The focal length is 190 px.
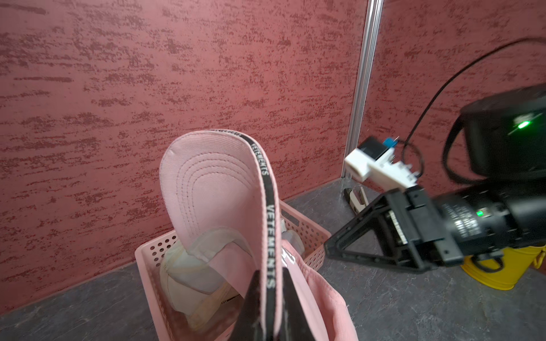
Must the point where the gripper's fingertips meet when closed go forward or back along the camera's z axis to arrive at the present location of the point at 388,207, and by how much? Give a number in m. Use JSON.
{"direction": "forward", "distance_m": 0.080}

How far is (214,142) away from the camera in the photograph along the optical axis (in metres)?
0.134

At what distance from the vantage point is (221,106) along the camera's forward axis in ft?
1.574

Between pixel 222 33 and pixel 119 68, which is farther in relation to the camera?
pixel 222 33

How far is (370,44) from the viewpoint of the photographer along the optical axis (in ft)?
2.223

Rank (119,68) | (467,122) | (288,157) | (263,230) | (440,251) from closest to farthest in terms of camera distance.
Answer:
1. (263,230)
2. (440,251)
3. (467,122)
4. (119,68)
5. (288,157)

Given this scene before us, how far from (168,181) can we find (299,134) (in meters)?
0.553

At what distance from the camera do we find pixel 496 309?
1.222 feet

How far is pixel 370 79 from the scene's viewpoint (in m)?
0.722

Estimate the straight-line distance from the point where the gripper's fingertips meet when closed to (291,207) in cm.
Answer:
42.6

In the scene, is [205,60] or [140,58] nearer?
[140,58]

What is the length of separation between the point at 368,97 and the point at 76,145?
862mm

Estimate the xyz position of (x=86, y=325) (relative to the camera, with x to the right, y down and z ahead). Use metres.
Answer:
(-0.333, 0.264, 0.346)

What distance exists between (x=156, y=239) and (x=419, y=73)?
845 millimetres

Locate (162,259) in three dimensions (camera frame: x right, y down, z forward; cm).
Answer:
(-24.3, 18.9, 43.0)

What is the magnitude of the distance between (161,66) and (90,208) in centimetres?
31.7

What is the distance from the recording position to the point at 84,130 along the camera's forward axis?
35.6 cm

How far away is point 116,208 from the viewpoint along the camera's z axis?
0.430 meters

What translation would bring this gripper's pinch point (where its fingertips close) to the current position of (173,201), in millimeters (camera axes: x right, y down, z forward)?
(-82, -25, 66)

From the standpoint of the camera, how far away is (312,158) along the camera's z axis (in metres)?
0.743

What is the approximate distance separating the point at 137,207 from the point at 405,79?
85.6 centimetres

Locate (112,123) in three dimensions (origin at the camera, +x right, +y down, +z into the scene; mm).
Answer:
(-309, -84, 375)

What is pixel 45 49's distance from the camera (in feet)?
0.980

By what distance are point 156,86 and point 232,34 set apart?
0.200 meters

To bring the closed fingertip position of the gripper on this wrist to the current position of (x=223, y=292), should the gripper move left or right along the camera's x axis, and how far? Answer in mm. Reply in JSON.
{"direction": "left", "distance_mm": 86}

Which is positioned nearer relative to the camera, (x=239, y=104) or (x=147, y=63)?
(x=147, y=63)

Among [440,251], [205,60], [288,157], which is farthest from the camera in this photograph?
[288,157]
